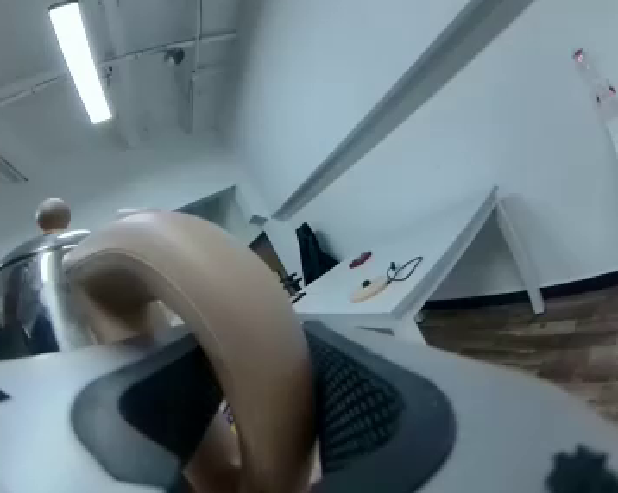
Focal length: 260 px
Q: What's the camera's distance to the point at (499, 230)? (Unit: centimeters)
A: 133.3cm.
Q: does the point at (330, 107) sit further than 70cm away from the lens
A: Yep.
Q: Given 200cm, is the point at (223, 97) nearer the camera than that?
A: Nope.
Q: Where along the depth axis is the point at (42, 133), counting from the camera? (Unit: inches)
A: 73.1in.
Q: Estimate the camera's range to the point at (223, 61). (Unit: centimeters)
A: 220.2cm.
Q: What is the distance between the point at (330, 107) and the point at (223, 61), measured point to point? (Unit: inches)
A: 61.0in.
